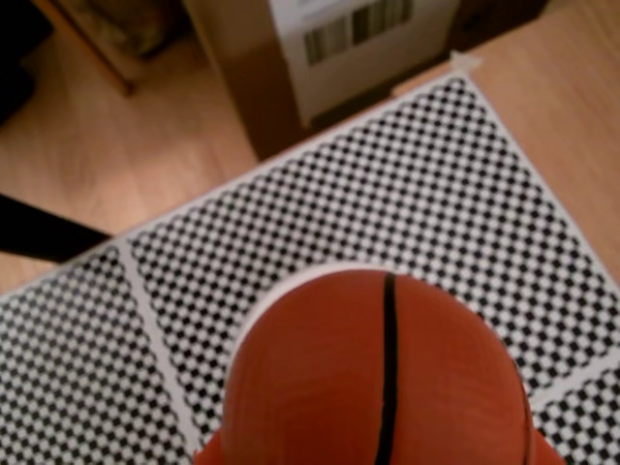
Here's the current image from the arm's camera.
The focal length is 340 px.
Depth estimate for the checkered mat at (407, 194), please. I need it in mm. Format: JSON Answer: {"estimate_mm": 229}
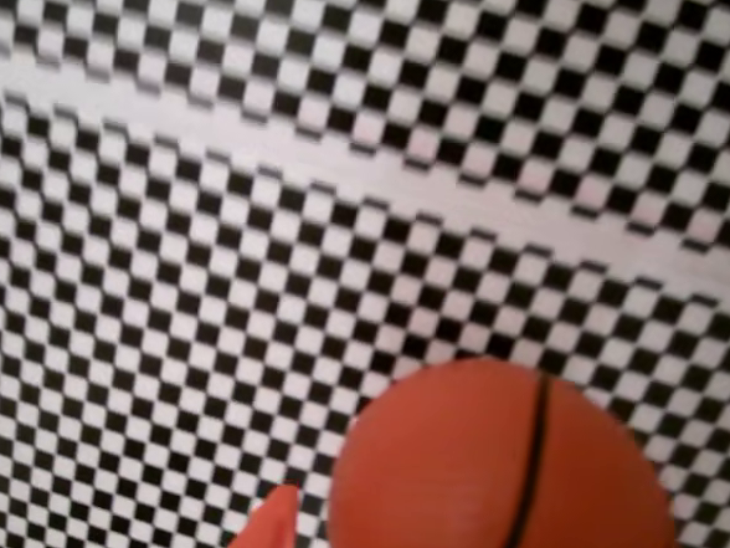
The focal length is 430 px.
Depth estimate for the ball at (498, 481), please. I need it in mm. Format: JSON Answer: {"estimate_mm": 62}
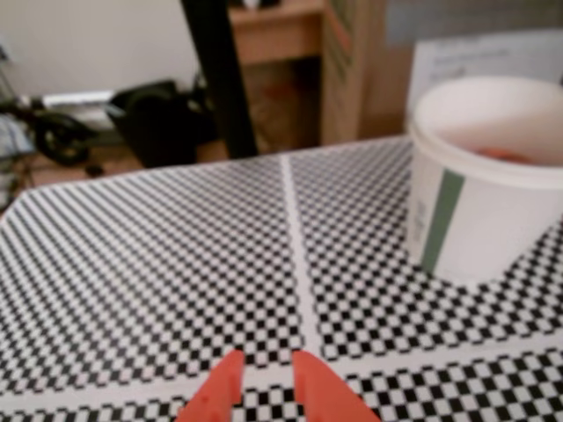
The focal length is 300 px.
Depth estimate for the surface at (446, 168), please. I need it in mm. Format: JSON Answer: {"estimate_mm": 149}
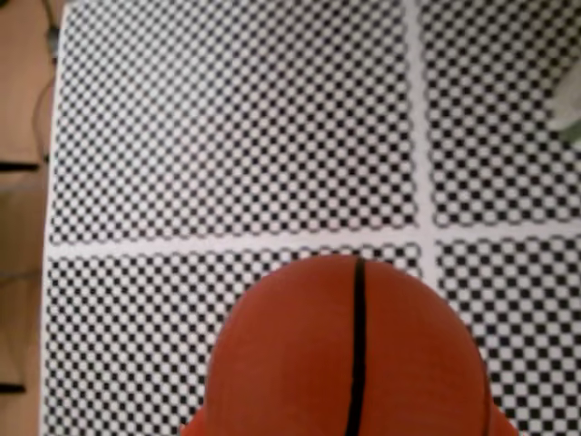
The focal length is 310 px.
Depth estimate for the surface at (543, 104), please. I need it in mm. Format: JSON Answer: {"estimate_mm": 190}
